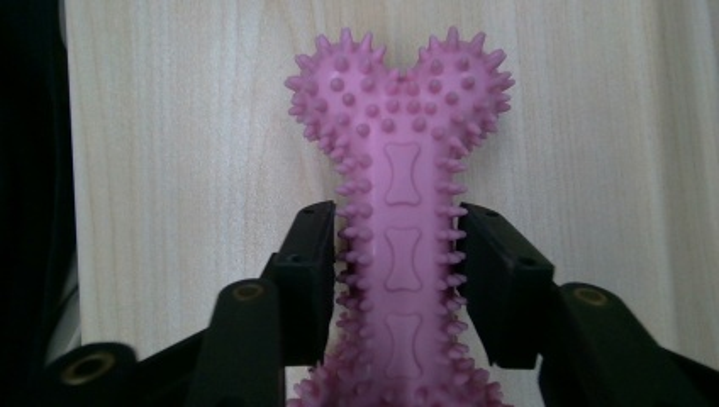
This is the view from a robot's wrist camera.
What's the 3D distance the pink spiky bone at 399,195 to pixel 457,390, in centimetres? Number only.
4.2
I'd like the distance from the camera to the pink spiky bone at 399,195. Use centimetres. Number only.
7.7
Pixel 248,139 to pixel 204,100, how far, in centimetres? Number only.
2.0
